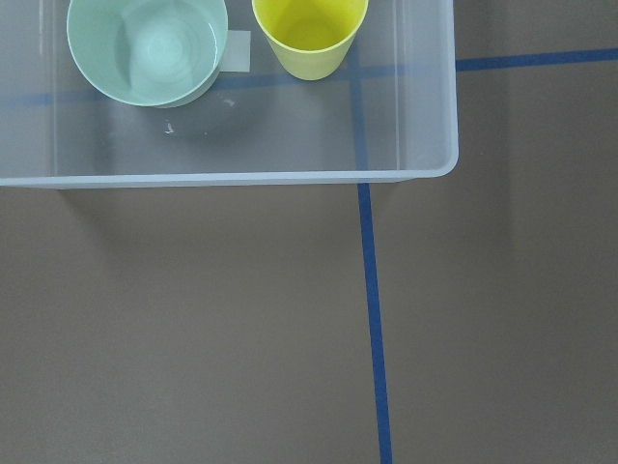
- Range to the spot at pixel (281, 28)?
Options: 720 mm | 1431 mm | 362 mm | 182 mm
- 362 mm
- How far off is the spot at pixel (605, 23) from whoever took this picture?
Options: 376 mm | 191 mm
- 376 mm
- How far away from the viewer does the spot at pixel (335, 413) sit?
Options: 3059 mm | 375 mm | 755 mm | 1520 mm
- 375 mm
- what is distance of the spot at pixel (2, 280) to the camera
Options: 375 mm | 819 mm
- 375 mm
- Give me the range from the camera to the spot at pixel (227, 299).
Options: 207 mm | 375 mm | 1238 mm | 681 mm
- 375 mm
